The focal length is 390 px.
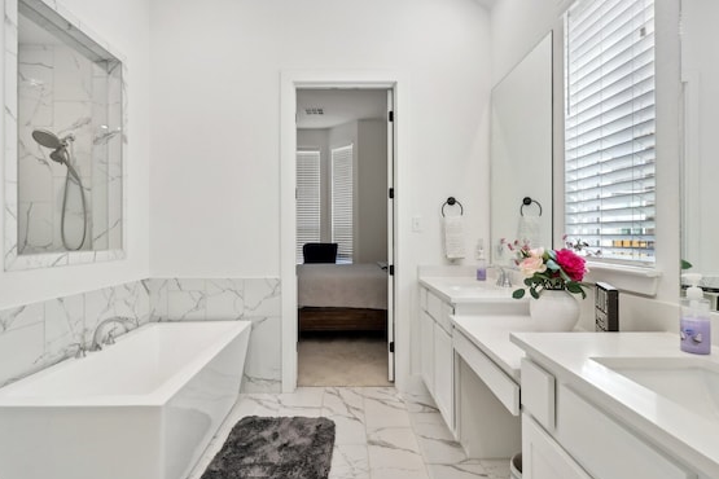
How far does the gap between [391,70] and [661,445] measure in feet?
8.88

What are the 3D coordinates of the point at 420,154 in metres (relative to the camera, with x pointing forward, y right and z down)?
(2.90, 0.45, -0.63)

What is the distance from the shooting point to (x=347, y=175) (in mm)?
6473

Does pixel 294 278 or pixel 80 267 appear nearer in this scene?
pixel 80 267

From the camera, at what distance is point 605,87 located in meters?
1.64

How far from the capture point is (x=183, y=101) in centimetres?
280

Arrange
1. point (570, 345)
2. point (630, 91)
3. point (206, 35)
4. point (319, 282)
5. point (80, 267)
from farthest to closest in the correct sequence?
point (319, 282) > point (206, 35) > point (80, 267) > point (630, 91) > point (570, 345)

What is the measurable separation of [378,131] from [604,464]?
5895 millimetres

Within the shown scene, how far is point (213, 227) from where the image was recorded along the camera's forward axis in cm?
284

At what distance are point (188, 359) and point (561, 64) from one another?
274 centimetres

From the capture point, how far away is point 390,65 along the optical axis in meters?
2.87

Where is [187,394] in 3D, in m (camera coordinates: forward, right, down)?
(1.67, -0.75, 0.67)

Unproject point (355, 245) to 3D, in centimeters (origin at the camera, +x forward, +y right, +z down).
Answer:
(636, -7, 9)

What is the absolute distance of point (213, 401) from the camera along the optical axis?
206 centimetres

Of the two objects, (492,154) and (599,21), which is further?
(492,154)

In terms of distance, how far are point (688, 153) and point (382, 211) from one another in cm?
516

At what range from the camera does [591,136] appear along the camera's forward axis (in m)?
1.73

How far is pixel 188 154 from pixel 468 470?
2.66m

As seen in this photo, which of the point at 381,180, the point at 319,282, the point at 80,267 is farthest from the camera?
the point at 381,180

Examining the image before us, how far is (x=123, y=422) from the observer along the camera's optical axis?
1398 millimetres

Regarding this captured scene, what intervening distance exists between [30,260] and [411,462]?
6.79ft

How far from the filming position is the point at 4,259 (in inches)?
62.2

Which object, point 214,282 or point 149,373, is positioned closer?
point 149,373
